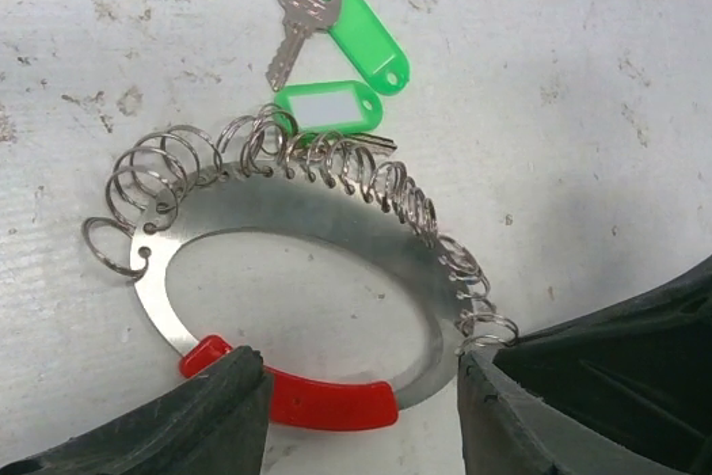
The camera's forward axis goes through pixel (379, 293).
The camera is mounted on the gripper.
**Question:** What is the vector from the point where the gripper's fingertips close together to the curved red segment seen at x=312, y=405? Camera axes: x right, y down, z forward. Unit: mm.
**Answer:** (-19, 24, 64)

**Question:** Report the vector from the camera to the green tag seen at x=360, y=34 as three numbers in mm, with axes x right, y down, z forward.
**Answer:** (-8, -107, 242)

